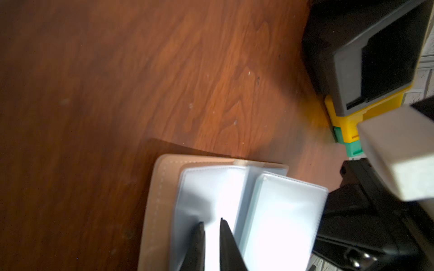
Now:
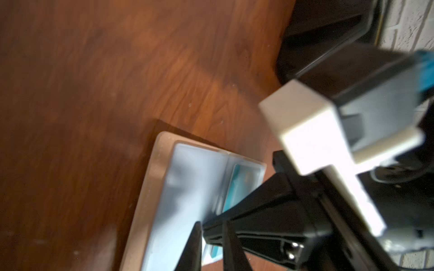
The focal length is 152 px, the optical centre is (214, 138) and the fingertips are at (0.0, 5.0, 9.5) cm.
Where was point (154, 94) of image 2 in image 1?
[137, 94]
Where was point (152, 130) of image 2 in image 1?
[136, 147]
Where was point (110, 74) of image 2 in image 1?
[56, 68]
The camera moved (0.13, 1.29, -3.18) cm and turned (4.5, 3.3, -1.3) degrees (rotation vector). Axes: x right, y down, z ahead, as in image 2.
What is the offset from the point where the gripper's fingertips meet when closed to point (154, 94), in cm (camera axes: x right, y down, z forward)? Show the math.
Same point in image 1: (137, 94)
Lens distortion: small
With the camera's turn undone = (137, 94) rotated by (-4.5, -3.3, 1.3) degrees = (128, 104)
Disparity in x = 128 − 154 = -26 px
Pixels from centre = 128 − 214 = -86 px
Depth = (focal length × move right − pixels from centre × move ahead) / disparity = (152 × 0.13 − (-86) × (-3.18)) / (-26) = (19.76 − 273.48) / (-26) = -253.72 / (-26) = 9.8 cm
Right of the camera = (x − centre x) × depth / focal length = (154 − 214) × 9.8 / 152 = -3.9 cm
Down from the camera = (y − centre y) × depth / focal length = (94 − 138) × 9.8 / 152 = -2.8 cm
From the fingertips = (right, down, depth) − fingertips = (-3.9, -2.8, 9.8) − (0.0, 5.0, 9.5) = (-3.9, -7.8, 0.3) cm
Between the fingers? no
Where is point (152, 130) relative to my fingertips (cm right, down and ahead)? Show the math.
Same point in image 1: (136, 147)
Lens distortion: small
With the camera's turn undone = (136, 147) rotated by (-4.5, -3.3, 1.3) degrees = (124, 158)
Disparity in x = 124 − 152 = -28 px
Pixels from centre = 124 − 214 = -90 px
Depth = (focal length × move right − pixels from centre × move ahead) / disparity = (152 × 0.13 − (-90) × (-3.18)) / (-28) = (19.76 − 286.2) / (-28) = -266.44 / (-28) = 9.5 cm
Right of the camera = (x − centre x) × depth / focal length = (152 − 214) × 9.5 / 152 = -3.9 cm
Down from the camera = (y − centre y) × depth / focal length = (130 − 138) × 9.5 / 152 = -0.5 cm
From the fingertips = (right, down, depth) − fingertips = (-3.9, -0.5, 9.5) − (0.0, 5.0, 9.5) = (-3.9, -5.5, 0.0) cm
Between the fingers? no
